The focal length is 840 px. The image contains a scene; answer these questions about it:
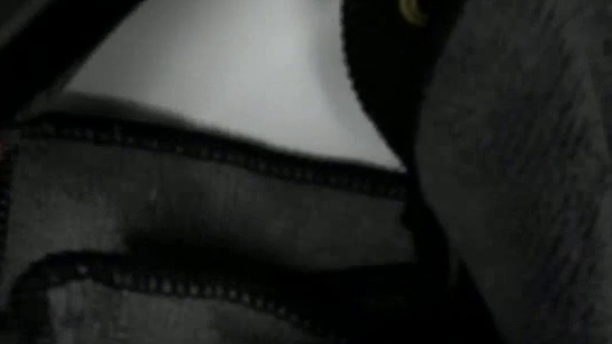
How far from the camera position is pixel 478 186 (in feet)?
0.424

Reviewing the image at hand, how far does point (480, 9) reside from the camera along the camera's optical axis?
0.127 m

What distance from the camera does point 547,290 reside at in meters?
0.126

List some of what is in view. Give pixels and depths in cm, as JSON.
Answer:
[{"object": "black cloth", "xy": [560, 129], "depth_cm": 12.4}]

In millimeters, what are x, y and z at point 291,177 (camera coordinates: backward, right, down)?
(-178, -3, 1)

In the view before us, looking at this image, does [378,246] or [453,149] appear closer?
[453,149]

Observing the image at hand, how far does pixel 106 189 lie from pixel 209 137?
24mm

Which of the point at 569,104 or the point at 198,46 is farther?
the point at 198,46

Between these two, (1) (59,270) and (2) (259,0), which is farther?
(2) (259,0)

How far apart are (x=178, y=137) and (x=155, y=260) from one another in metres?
0.029

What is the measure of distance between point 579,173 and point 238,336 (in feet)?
0.245

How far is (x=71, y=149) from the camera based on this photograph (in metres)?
0.180

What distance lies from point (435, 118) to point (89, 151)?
0.081 m

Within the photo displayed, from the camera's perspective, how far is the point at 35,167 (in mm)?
180

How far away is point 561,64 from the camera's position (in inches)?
4.89

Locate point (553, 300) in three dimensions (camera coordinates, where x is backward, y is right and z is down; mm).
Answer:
(-126, 38, 20)

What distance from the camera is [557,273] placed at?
12.5cm

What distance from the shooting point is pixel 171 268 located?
16.6 cm
